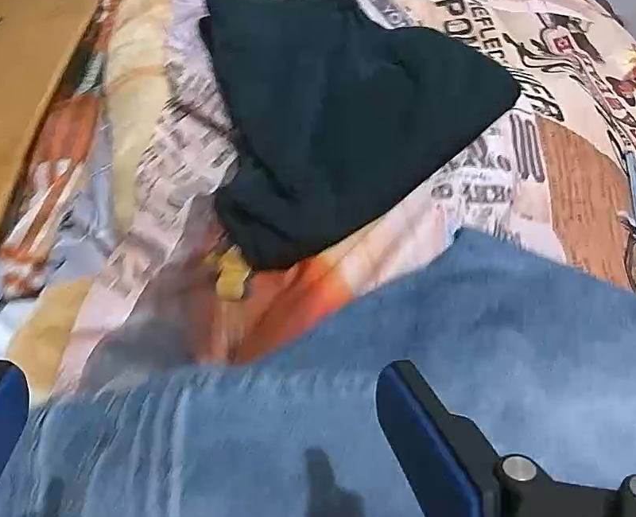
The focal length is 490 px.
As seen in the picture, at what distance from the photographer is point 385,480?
18.2cm

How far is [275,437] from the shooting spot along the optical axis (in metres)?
0.193

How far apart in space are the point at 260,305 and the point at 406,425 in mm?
230

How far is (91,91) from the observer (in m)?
0.500

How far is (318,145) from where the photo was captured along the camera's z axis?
0.382 meters

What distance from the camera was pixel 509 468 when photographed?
3.08 inches

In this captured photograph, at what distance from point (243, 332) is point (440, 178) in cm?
16.6

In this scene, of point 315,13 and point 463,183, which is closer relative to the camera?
point 463,183

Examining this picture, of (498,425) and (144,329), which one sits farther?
(144,329)

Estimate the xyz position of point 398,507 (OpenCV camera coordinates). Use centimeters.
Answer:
(3.6, 9.6, 17.2)

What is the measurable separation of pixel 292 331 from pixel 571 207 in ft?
0.794

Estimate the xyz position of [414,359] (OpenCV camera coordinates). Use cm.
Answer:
(4.6, 4.6, 22.2)

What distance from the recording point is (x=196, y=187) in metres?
0.373

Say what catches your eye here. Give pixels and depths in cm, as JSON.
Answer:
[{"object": "blanket", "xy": [583, 169], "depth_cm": 37.6}, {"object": "jeans", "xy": [360, 400], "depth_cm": 21.0}, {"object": "dark folded garment", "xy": [344, 122], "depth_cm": 39.3}]

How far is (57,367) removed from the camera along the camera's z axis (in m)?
0.256

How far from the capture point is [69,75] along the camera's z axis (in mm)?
478

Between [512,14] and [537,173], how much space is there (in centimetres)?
39.5

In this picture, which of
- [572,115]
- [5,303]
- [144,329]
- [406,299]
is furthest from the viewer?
[572,115]
